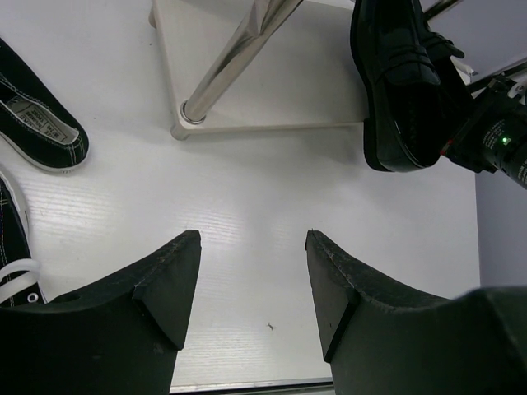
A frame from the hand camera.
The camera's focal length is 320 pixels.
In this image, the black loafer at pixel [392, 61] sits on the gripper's right.
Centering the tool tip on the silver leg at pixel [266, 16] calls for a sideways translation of 0.7 cm to the right.
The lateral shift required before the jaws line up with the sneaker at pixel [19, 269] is 18.1 cm to the left.
